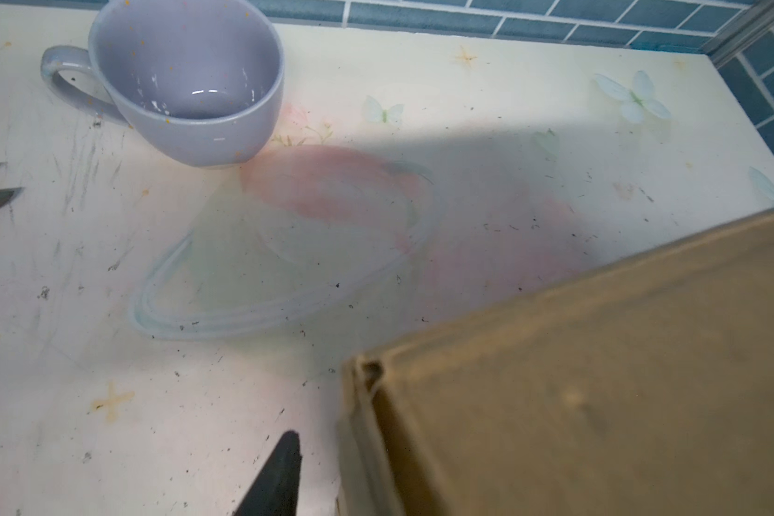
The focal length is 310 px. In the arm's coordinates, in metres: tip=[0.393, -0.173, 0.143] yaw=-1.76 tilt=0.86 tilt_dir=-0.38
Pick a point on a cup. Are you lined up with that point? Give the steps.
Cup: pixel (184, 57)
Going straight down, the gripper lands at: (307, 416)
Offset right in the image ≈ -0.116 m
Offset up in the image ≈ 0.255 m
Image right, in the arm's axes = (cos(yaw), sin(yaw)) = (cos(-1.76), sin(-1.76)) = (-0.188, -0.982)
Image up, in the arm's axes = (-sin(yaw), cos(yaw)) = (0.982, -0.188)
Move = offset right · image right + offset up · image up = -0.116 · (-0.188, -0.982) + 0.255 · (0.982, -0.188) = (0.272, 0.066) m
Target = tip + move = (0.393, -0.173) + (0.272, 0.066) = (0.665, -0.107) m
Length of the move = √(0.272² + 0.066²) = 0.280 m
Lined up (within 0.02 m)? 0.280 ≥ 0.02, so no
